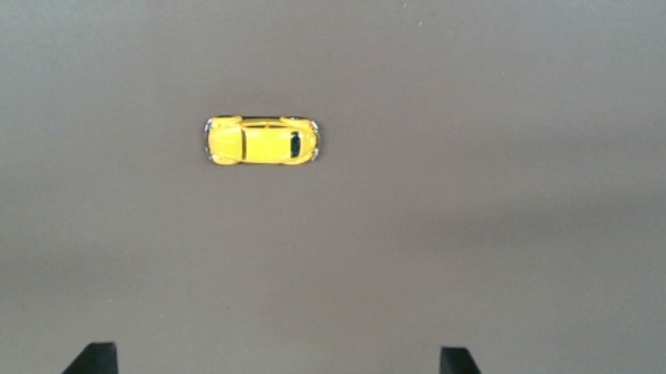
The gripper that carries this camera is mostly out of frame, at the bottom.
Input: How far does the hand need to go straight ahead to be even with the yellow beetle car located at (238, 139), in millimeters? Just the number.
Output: 371
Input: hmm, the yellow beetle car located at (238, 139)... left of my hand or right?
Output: left
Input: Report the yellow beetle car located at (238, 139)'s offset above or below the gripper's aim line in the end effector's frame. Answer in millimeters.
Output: up by 36
